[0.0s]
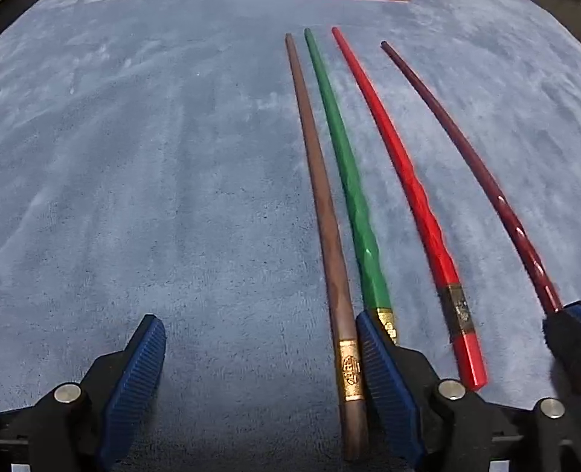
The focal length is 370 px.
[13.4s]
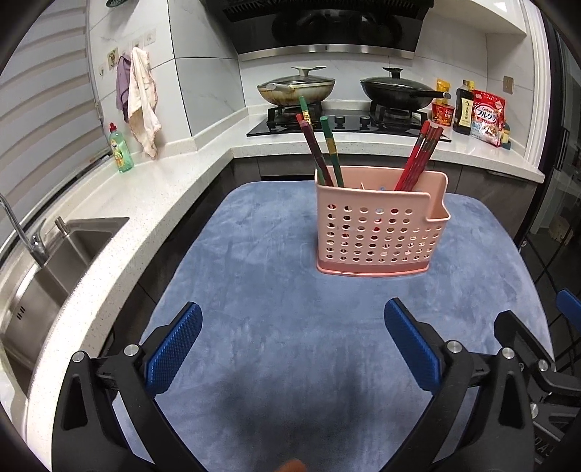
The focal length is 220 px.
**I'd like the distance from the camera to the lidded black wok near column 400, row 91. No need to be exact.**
Its depth is about 61cm.

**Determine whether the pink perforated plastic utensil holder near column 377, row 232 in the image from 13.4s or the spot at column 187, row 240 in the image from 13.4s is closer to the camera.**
It's the pink perforated plastic utensil holder near column 377, row 232 in the image from 13.4s.

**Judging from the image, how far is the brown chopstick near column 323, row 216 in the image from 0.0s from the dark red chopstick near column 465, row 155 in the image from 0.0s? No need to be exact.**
About 9cm.

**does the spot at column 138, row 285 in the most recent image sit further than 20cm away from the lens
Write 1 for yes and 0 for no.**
1

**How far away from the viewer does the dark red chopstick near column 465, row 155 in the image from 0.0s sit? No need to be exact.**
I'd estimate 18cm.

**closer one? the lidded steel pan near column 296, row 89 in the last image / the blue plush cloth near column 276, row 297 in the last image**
That would be the blue plush cloth.

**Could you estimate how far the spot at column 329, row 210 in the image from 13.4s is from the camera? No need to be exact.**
Roughly 26cm.

